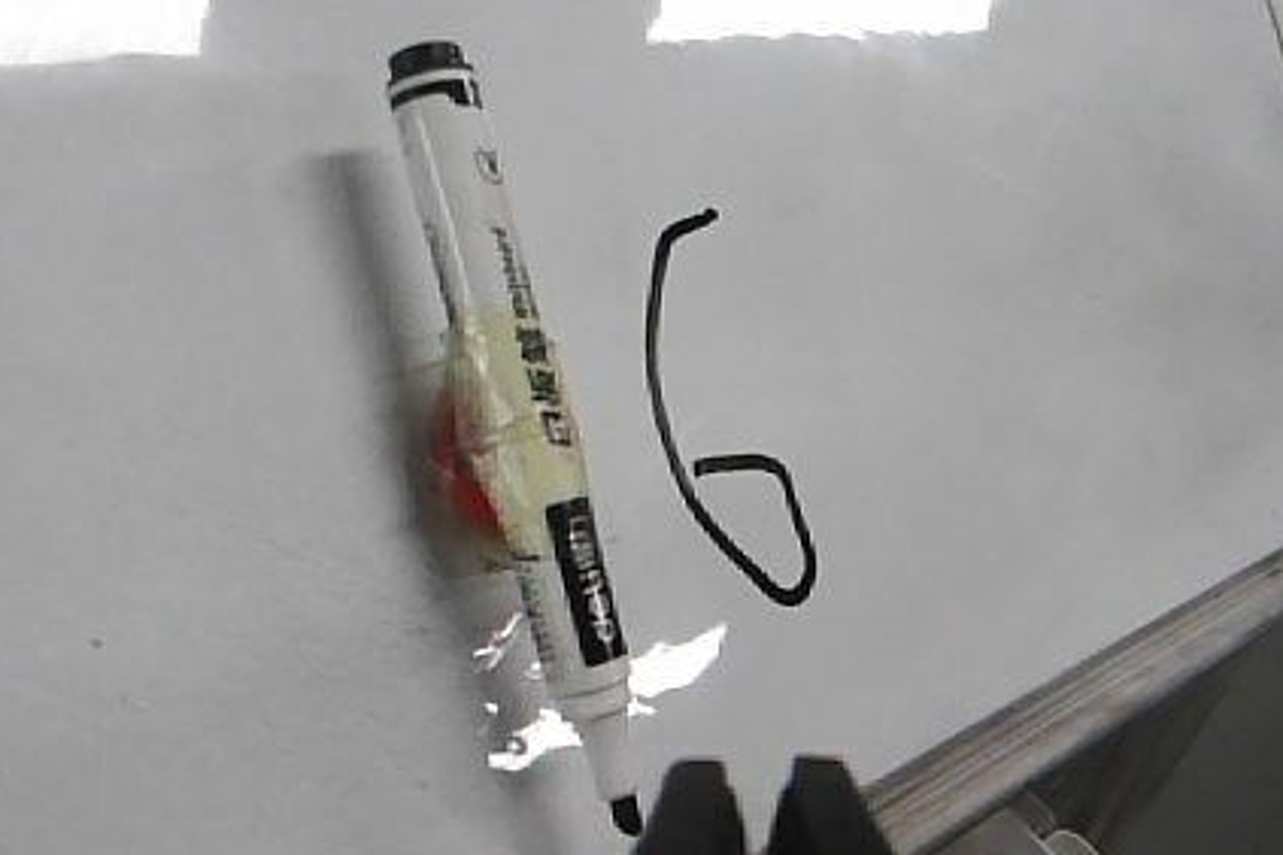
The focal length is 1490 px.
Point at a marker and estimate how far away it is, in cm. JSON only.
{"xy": [514, 435], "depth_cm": 24.7}
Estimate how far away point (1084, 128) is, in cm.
44.8
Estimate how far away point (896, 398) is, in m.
0.361
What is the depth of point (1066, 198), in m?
0.433
